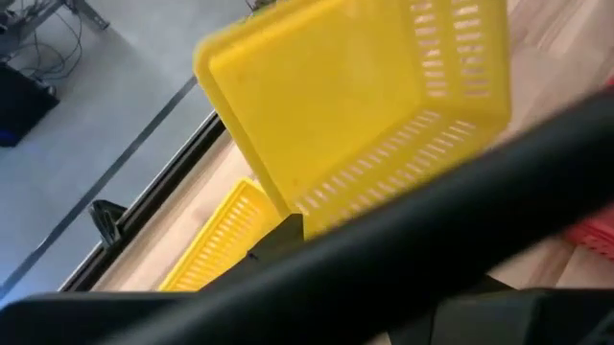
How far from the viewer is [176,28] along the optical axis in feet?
7.49

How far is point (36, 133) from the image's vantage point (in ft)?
7.26

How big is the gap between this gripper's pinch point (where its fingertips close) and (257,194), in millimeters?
229

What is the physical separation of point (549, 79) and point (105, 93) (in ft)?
8.40

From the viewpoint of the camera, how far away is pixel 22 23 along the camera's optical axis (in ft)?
6.83

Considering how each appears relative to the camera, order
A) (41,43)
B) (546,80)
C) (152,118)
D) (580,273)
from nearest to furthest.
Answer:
(580,273) → (546,80) → (152,118) → (41,43)

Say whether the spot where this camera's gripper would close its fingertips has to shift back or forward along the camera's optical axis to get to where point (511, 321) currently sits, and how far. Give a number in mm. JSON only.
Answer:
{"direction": "back", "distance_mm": 68}

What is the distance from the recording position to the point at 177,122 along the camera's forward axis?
188.5 cm

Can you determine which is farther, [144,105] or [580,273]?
[144,105]

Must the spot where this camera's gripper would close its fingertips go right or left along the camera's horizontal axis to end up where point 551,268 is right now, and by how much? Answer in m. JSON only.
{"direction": "right", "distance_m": 0.200}

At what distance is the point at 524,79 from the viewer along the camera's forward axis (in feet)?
1.13

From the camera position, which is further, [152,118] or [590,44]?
[152,118]

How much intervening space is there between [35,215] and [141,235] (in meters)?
2.08

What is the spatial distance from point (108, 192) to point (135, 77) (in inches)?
34.21

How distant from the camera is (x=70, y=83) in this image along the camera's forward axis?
234.9 centimetres

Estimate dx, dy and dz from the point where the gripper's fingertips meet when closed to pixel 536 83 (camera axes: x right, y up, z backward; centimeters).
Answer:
(24.0, 12.0, -22.9)

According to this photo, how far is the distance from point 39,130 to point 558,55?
9.556 feet

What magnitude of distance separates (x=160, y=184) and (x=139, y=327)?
0.42m

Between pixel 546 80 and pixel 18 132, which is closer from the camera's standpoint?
pixel 546 80

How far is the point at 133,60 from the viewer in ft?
7.37

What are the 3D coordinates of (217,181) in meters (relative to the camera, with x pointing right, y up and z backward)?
(-0.121, -0.008, -0.409)

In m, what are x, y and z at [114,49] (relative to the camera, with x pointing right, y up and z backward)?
(-1.507, 0.976, -2.380)

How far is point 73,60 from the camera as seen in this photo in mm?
2376

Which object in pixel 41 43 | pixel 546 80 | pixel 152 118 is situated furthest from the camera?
pixel 41 43

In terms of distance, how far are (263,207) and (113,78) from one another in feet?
8.02

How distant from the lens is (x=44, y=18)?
219.1 cm

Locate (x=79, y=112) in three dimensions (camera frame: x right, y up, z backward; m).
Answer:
(-1.631, 0.446, -2.178)
